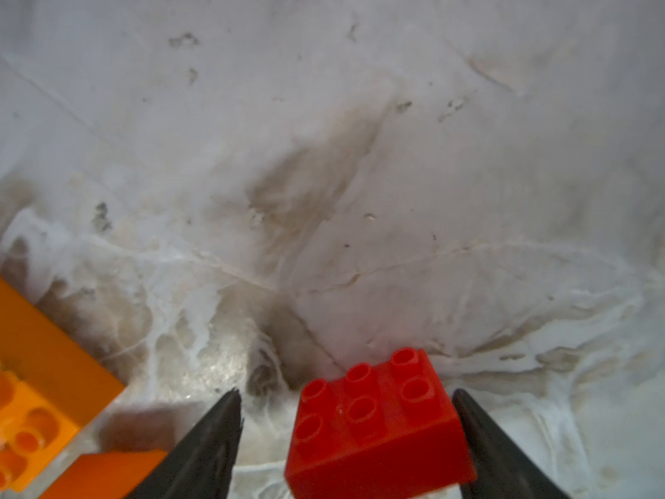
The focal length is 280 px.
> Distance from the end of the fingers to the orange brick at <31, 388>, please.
3.6 in
